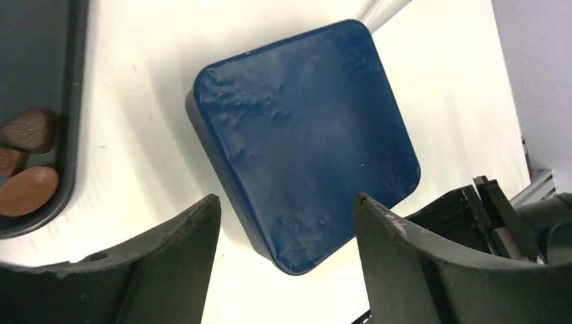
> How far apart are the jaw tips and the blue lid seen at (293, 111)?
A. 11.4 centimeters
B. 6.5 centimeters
A. 11.4 centimeters
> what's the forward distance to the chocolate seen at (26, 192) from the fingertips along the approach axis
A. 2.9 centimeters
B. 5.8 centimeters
A. 2.9 centimeters
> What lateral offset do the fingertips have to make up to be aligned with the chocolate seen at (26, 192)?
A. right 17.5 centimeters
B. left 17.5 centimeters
B. left 17.5 centimeters
